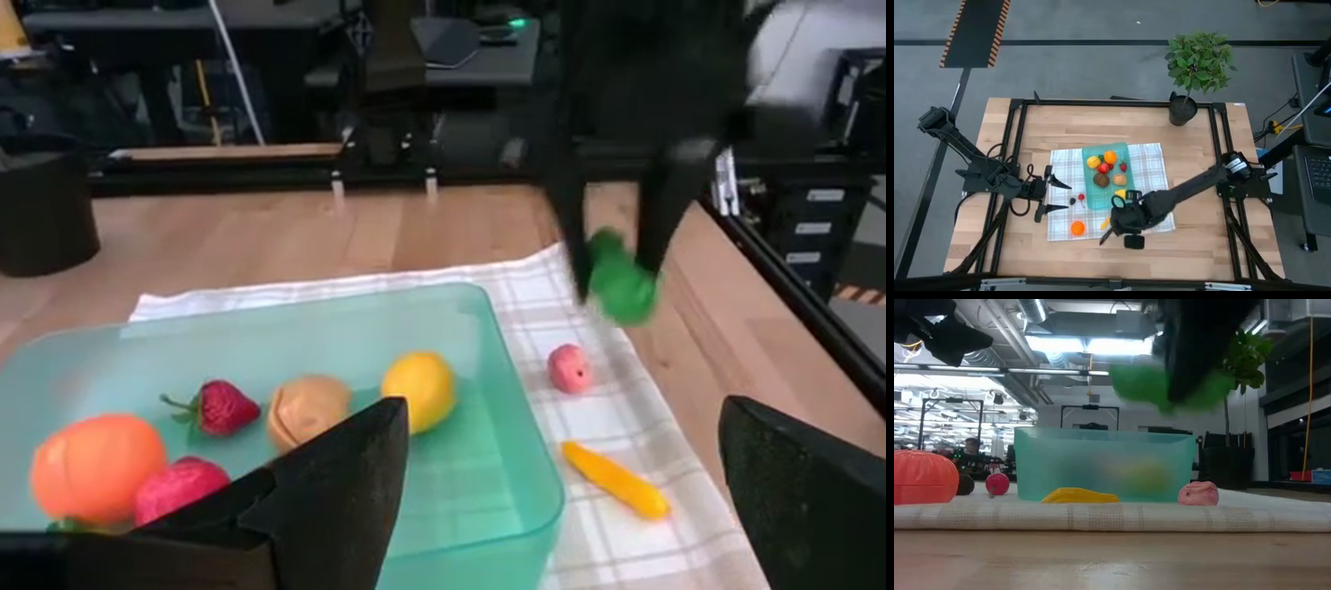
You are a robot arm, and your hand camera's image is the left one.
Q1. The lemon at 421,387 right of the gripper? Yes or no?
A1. no

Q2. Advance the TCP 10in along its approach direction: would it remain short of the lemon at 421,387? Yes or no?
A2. no

